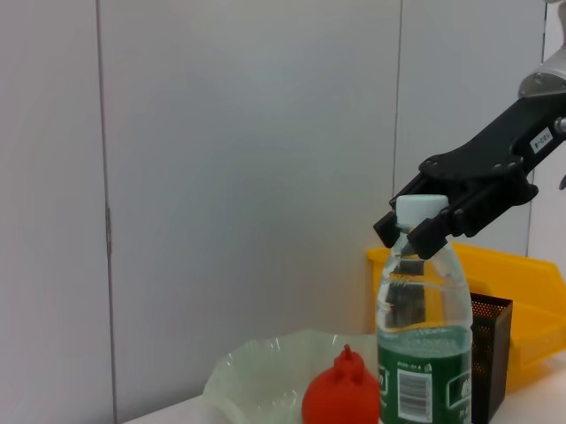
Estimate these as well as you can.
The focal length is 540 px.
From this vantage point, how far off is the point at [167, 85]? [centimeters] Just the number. 52.8
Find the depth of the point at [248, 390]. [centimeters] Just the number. 54.3
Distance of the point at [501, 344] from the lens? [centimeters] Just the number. 52.7
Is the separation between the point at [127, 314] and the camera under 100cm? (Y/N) Y
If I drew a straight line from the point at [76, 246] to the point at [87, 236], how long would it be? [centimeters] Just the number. 1.4
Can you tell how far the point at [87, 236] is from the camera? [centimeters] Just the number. 50.1
